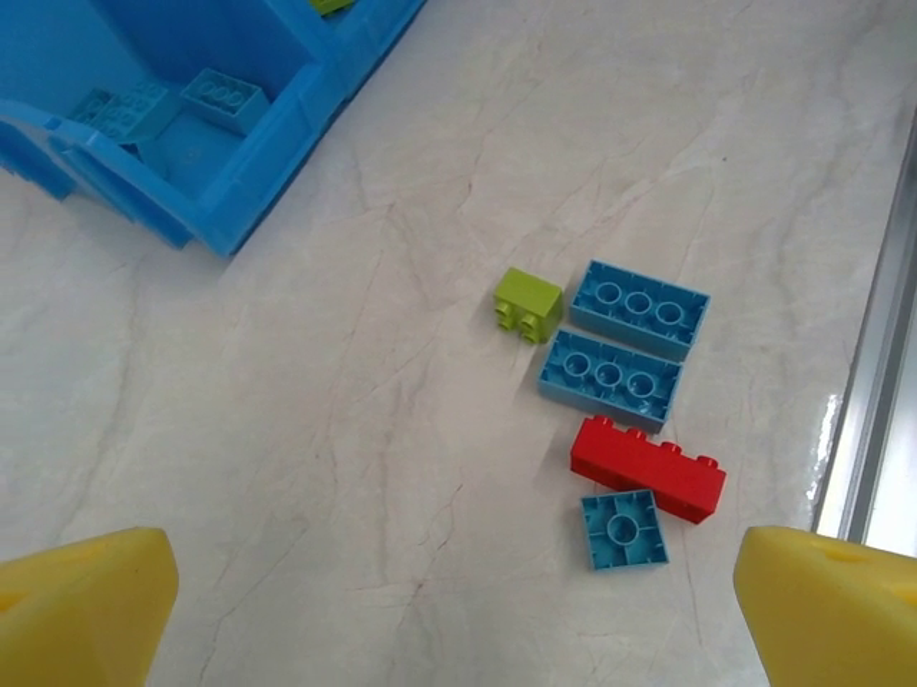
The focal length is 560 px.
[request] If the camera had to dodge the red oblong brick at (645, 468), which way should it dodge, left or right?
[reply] Left
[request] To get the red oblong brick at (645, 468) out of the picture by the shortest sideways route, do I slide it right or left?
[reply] Right
